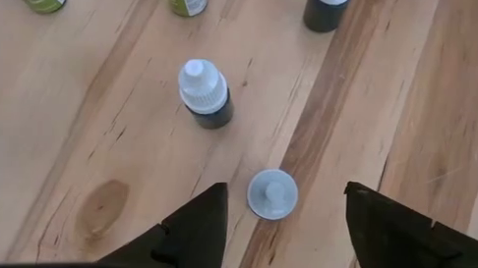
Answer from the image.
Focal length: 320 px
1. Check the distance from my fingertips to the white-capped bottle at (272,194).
about 1.2 centimetres
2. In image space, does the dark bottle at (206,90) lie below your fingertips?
no
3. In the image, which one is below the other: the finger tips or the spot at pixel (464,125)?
the finger tips
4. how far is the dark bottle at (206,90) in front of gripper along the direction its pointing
about 1.3 centimetres
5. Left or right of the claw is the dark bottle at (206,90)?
left
